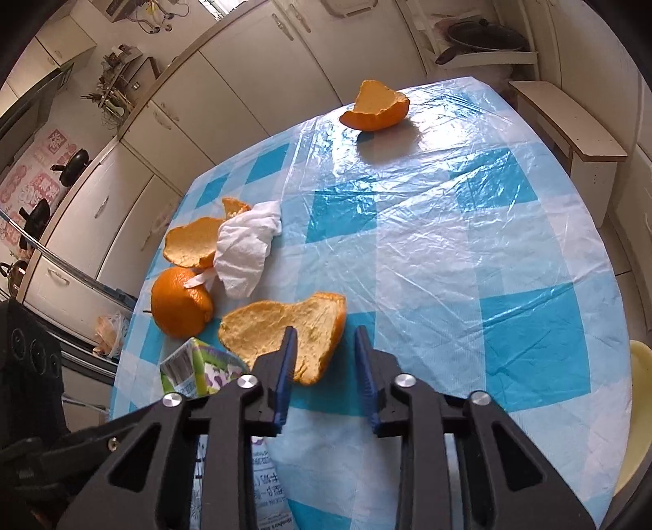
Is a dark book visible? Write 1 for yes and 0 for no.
0
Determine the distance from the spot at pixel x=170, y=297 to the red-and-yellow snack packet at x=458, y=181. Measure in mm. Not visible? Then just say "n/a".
n/a
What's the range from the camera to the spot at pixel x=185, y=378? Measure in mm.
123
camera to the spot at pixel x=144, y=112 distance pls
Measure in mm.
808
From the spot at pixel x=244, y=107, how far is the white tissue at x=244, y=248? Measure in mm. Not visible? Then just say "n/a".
1041
